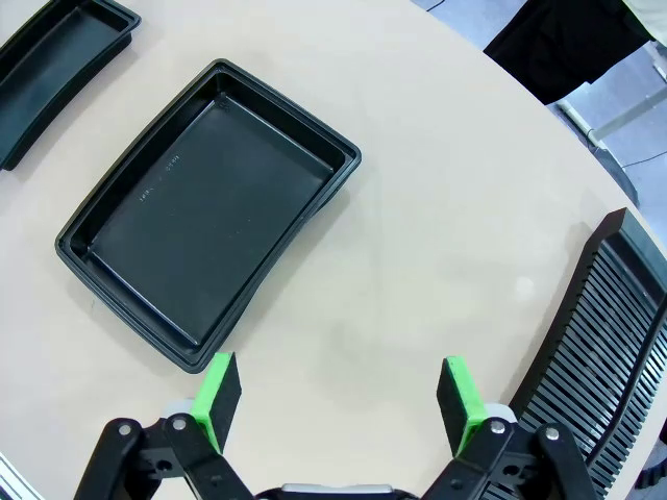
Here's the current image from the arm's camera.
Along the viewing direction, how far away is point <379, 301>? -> 269 millimeters
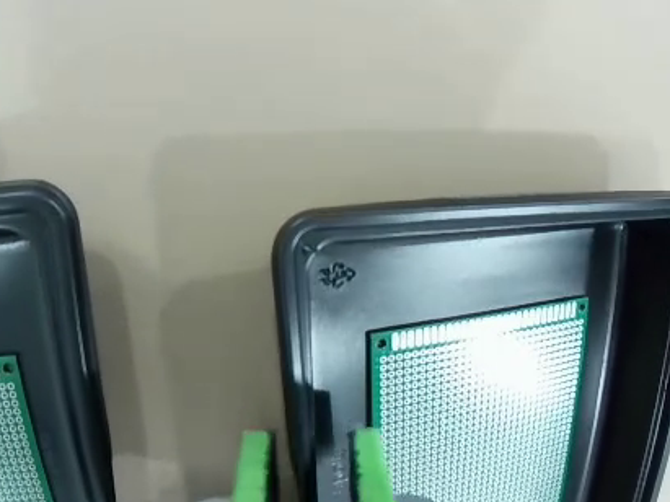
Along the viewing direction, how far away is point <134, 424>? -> 151 millimeters
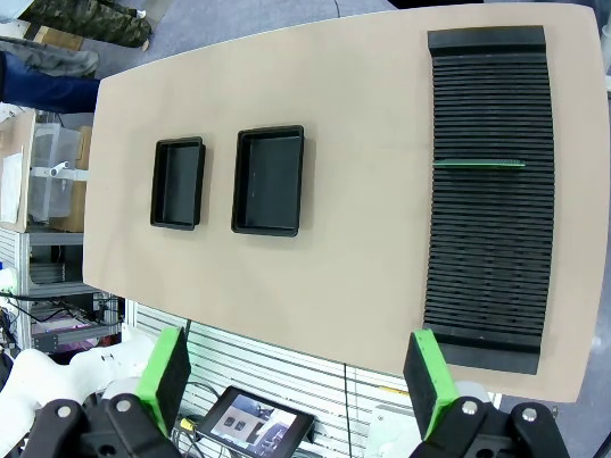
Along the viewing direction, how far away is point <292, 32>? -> 712 millimeters
